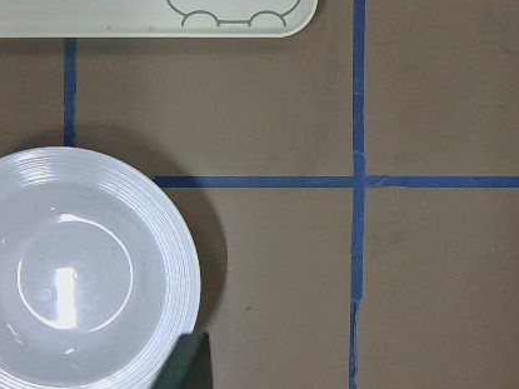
- Ignoring left-right and up-down, how far ahead of the fingers along the approach axis is the plate at pixel <58, 284>? No need to be exact. Reply in plain English.
- That'd be 12 inches.
